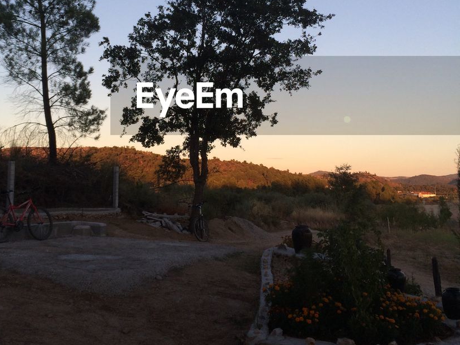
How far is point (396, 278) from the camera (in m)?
7.504
